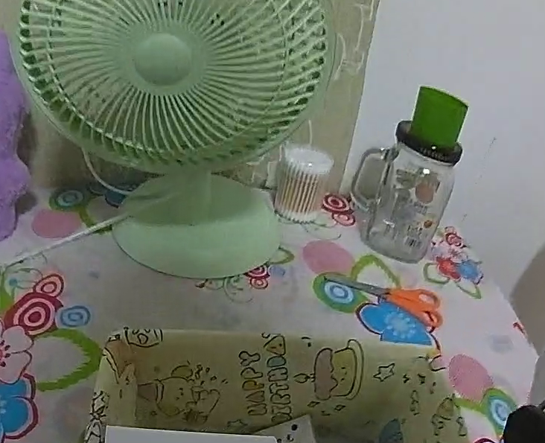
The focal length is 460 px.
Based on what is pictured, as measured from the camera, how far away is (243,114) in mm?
302

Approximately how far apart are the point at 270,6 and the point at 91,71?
11.7 cm

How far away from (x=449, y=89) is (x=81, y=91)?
1.533 ft

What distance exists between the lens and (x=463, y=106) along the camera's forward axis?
0.424 meters

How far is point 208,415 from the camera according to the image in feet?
0.849

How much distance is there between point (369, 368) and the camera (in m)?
0.256

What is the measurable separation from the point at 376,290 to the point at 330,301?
2.19 inches

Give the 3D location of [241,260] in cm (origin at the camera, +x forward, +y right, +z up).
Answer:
(43.7, -3.0, -3.7)

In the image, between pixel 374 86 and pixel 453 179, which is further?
pixel 374 86

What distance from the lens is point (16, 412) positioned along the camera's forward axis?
0.262m

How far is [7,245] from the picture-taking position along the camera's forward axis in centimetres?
41.2

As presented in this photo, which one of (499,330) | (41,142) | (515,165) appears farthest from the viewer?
(515,165)

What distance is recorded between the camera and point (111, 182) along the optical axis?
1.731 feet

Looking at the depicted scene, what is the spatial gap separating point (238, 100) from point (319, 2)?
8.6 cm

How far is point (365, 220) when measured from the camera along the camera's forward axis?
521mm

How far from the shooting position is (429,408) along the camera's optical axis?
24.3 centimetres

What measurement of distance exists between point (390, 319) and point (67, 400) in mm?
295

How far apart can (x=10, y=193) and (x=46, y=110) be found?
0.150 metres

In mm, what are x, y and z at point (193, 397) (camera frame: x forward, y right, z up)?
(250, -45, -103)

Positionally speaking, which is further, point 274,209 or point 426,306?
point 274,209

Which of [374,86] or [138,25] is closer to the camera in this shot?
[138,25]

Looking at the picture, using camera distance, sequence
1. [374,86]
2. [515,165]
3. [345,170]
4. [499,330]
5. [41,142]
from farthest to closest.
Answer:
[515,165], [345,170], [374,86], [41,142], [499,330]

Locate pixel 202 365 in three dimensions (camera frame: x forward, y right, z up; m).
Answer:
(0.238, -0.037, -0.078)
